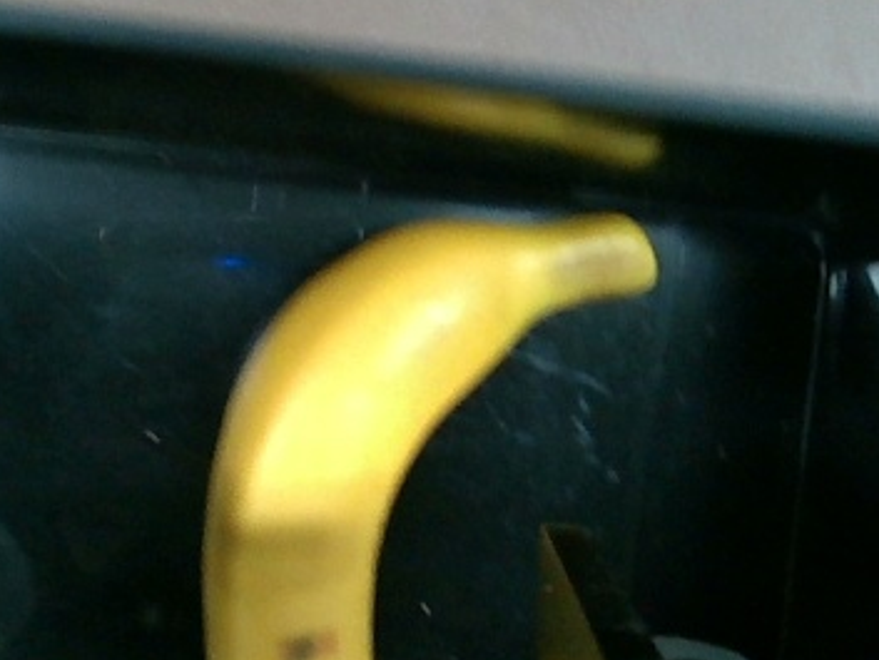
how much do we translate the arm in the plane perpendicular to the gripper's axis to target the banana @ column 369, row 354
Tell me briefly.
Approximately 21 millimetres to the right and 32 millimetres up.
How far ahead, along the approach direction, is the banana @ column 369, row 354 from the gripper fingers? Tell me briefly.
Looks like 28 millimetres.
